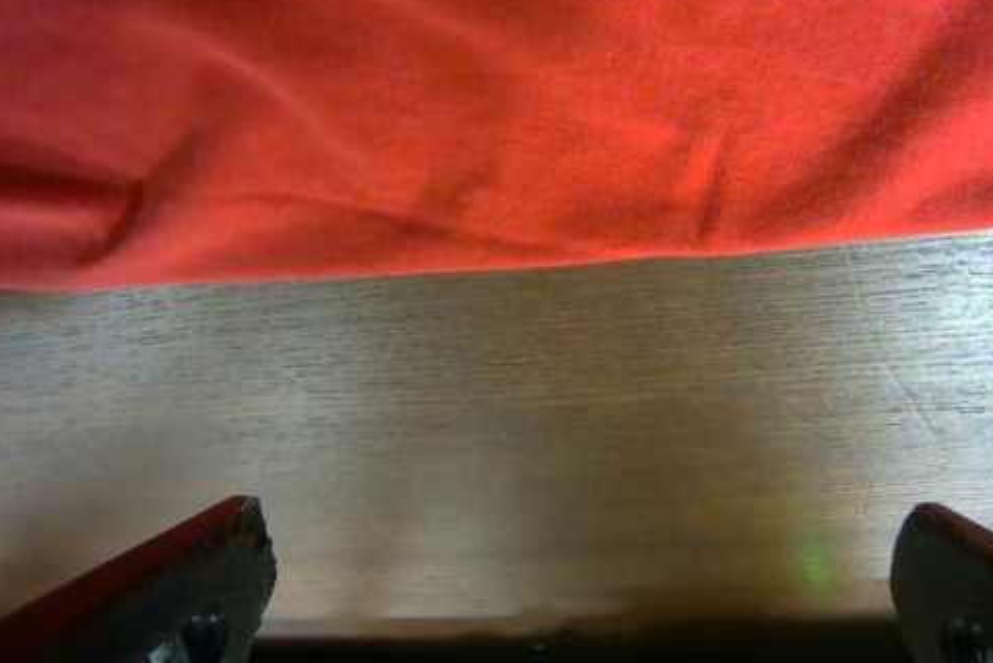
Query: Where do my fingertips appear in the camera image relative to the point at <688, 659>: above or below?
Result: above
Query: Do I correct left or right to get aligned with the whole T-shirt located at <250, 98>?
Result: left
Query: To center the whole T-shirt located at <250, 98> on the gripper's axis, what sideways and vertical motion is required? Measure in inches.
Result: 3.4 to the left, 1.8 up
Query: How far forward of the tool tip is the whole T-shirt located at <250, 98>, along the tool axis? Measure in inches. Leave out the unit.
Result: 4.1
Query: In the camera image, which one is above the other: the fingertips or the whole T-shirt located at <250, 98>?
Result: the whole T-shirt located at <250, 98>
